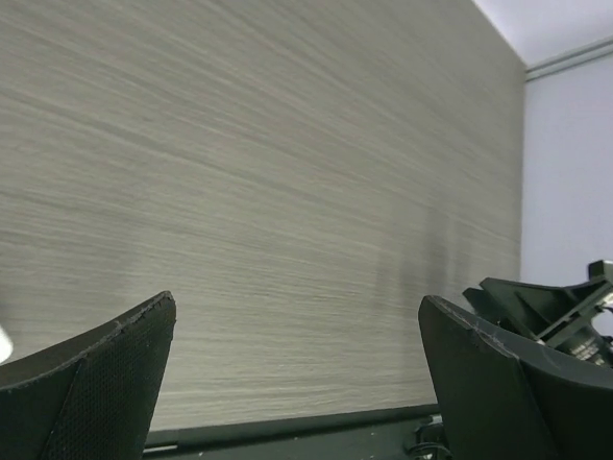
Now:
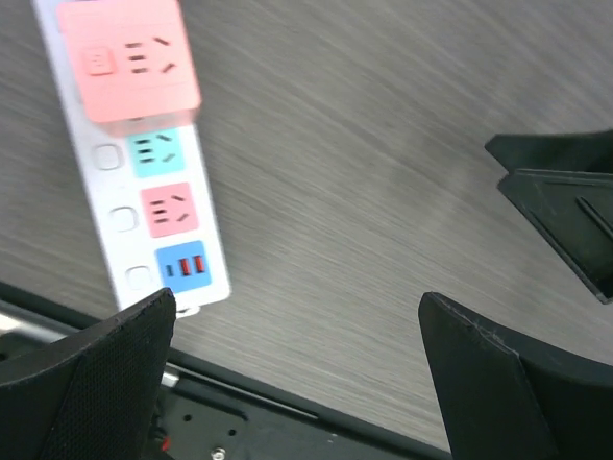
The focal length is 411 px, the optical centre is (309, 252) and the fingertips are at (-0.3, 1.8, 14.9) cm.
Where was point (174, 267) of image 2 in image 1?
out of view
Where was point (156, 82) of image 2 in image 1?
out of view
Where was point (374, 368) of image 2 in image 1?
[218, 367]
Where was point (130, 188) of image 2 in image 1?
out of view
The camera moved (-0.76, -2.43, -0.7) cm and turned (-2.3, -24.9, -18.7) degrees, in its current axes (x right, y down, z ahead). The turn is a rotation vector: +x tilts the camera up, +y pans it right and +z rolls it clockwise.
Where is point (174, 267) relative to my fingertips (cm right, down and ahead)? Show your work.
Same point in image 1: out of view, so can't triangulate
Estimated depth ≈ 28.8 cm
Right of the camera = (x - centre x) * depth / focal length = (174 - 309) * 28.8 / 411 = -9.5 cm
Down from the camera = (y - centre y) * depth / focal length = (267 - 252) * 28.8 / 411 = 1.1 cm
Offset = (right, down, depth) - fingertips = (-9.5, 1.1, 28.8) - (-0.3, 1.8, 14.9) = (-9.2, -0.7, 13.9) cm
Between the fingers? no
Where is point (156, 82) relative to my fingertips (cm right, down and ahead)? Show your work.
Same point in image 1: out of view, so can't triangulate
Estimated depth ≈ 21.6 cm
Right of the camera = (x - centre x) * depth / focal length = (156 - 309) * 21.6 / 411 = -8.0 cm
Down from the camera = (y - centre y) * depth / focal length = (82 - 252) * 21.6 / 411 = -8.9 cm
Offset = (right, down, depth) - fingertips = (-8.0, -8.9, 21.6) - (-0.3, 1.8, 14.9) = (-7.7, -10.7, 6.7) cm
Between the fingers? no
